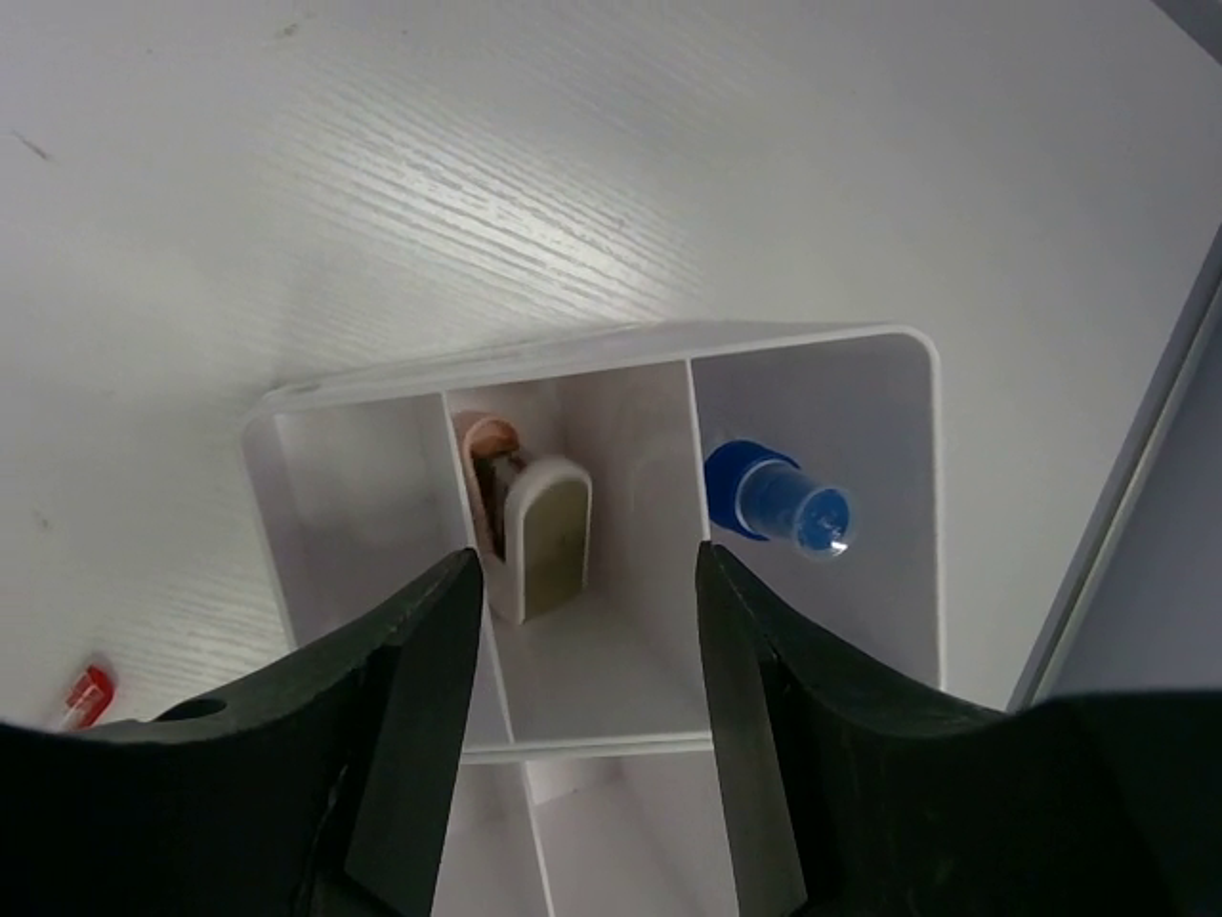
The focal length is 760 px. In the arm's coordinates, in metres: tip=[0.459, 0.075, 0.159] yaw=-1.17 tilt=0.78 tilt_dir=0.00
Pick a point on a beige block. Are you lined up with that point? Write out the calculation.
Beige block: at (537, 537)
Going straight down, the gripper lands at: (520, 505)
Gap right in the picture ≈ 0.004 m
Gap up in the picture ≈ -0.010 m
Picture right, in the arm's axes = (cos(yaw), sin(yaw)) = (cos(-1.17), sin(-1.17)) = (0.390, -0.921)
Picture up, in the arm's axes = (-sin(yaw), cos(yaw)) = (0.921, 0.390)
Move = gap right × picture right + gap up × picture up = 0.004 × (0.390, -0.921) + (-0.010) × (0.921, 0.390) = (-0.008, -0.008) m
Target = tip + move = (0.459, 0.075) + (-0.008, -0.008) = (0.451, 0.067) m
Length of the move = √((-0.008)² + (-0.008)²) = 0.011 m
Lined up (within 0.02 m)? 0.011 < 0.02, so yes
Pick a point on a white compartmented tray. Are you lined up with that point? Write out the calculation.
White compartmented tray: at (810, 337)
Going straight down, the gripper lands at: (520, 505)
Gap right in the picture ≈ 0.050 m
Gap up in the picture ≈ 0.043 m
Picture right, in the arm's axes = (cos(yaw), sin(yaw)) = (cos(-1.17), sin(-1.17)) = (0.390, -0.921)
Picture up, in the arm's axes = (-sin(yaw), cos(yaw)) = (0.921, 0.390)
Move = gap right × picture right + gap up × picture up = 0.050 × (0.390, -0.921) + 0.043 × (0.921, 0.390) = (0.059, -0.029) m
Target = tip + move = (0.459, 0.075) + (0.059, -0.029) = (0.518, 0.046) m
Length of the move = √(0.059² + (-0.029)²) = 0.066 m
Lined up (within 0.02 m)? 0.066 ≥ 0.02, so no
